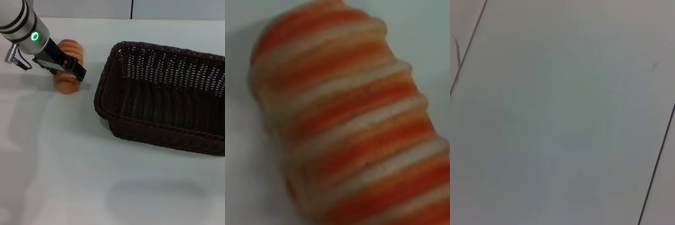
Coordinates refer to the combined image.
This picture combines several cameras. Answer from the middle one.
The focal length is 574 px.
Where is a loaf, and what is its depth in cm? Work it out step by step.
Position in the image: (356, 134)
Opposite edges: (285, 182), (428, 115)
Apparent span = √((428 − 285)² + (182 − 115)²) = 158 px
Real span ≈ 6.1 cm
Depth = focal length × real span / apparent span = 574 × 6.1 / 158 = 22.2 cm
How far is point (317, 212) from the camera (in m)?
0.209
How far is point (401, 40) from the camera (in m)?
0.272
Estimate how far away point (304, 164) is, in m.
0.213
